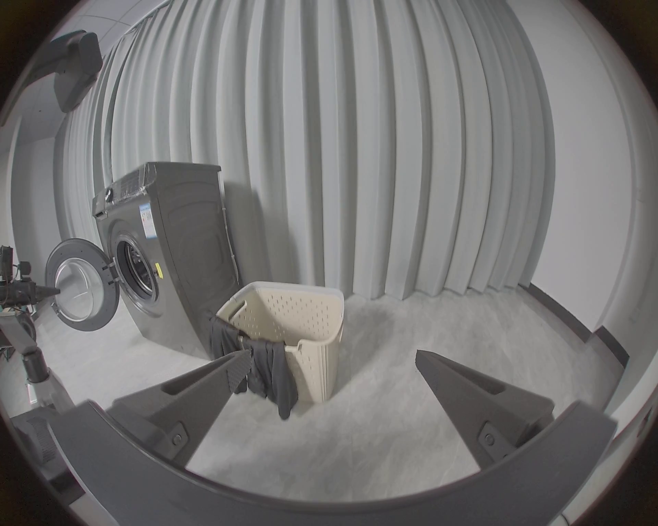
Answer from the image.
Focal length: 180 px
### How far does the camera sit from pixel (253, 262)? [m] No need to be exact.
1.10m

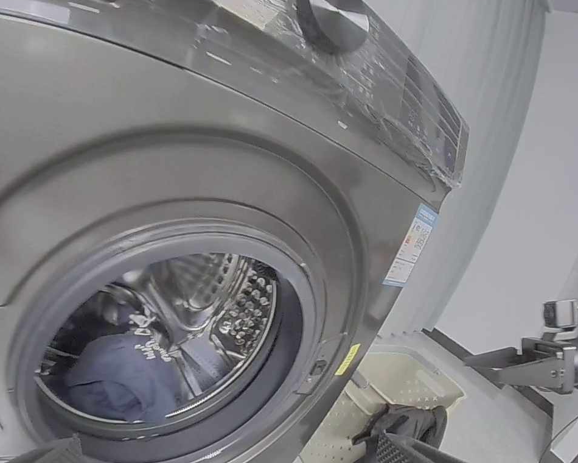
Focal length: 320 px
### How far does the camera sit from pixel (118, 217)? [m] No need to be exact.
0.19m

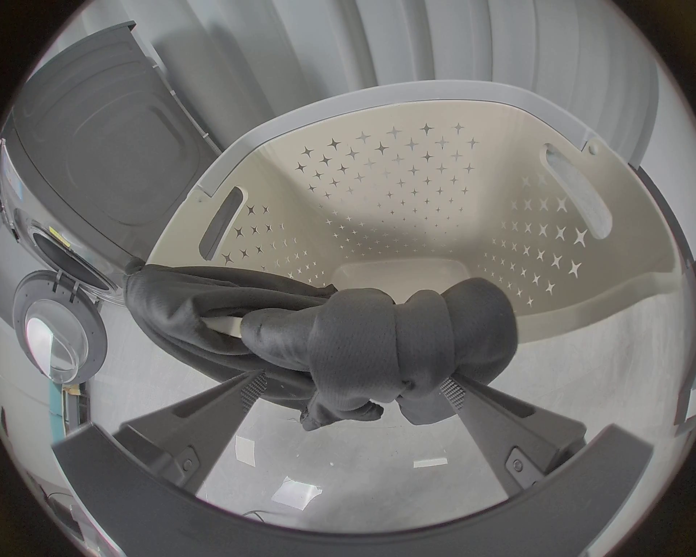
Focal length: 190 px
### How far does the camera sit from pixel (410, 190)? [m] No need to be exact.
0.28m

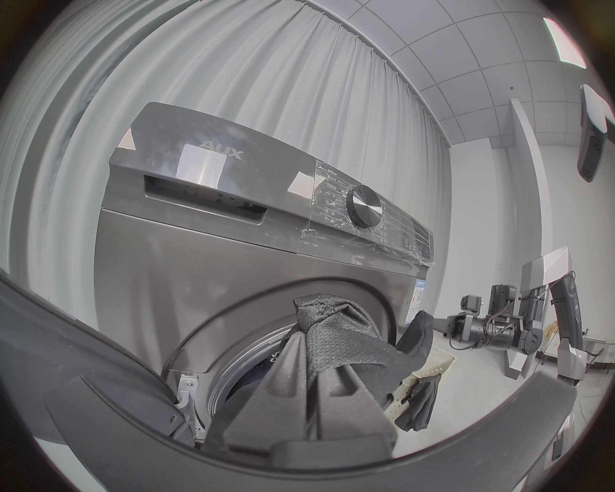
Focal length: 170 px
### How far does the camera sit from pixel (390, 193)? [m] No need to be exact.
1.13m

